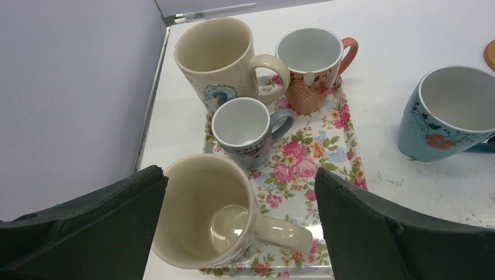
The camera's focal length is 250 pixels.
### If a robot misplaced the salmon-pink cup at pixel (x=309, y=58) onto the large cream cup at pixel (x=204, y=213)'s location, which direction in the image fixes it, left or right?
right

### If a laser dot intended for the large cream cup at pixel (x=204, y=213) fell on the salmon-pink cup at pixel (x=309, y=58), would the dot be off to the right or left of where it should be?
right

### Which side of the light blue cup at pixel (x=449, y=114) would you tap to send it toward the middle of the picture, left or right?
right

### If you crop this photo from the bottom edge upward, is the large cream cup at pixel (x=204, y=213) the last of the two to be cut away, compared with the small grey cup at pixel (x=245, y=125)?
no

